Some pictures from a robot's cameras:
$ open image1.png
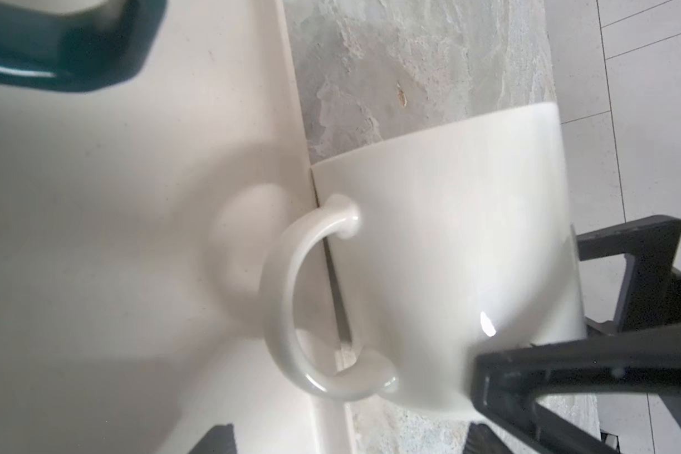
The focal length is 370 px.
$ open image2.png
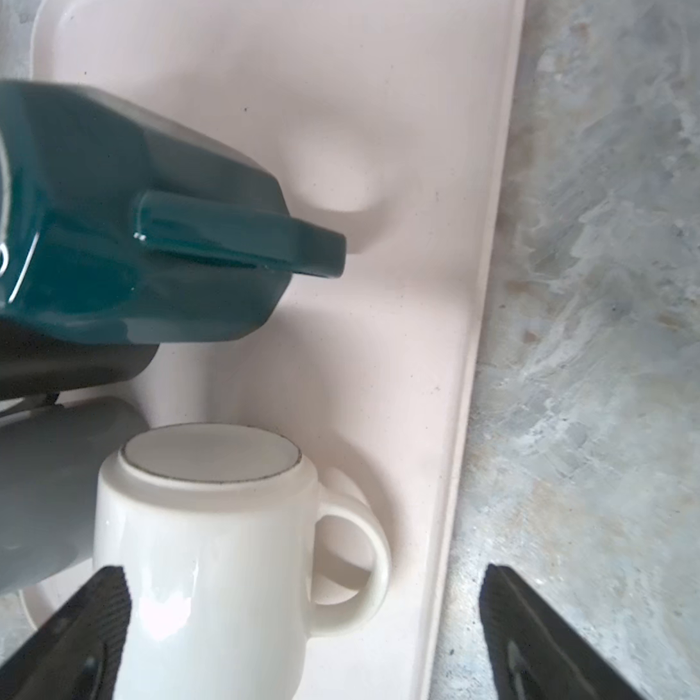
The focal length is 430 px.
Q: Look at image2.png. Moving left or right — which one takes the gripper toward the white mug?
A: left
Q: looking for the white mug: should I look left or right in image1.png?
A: right
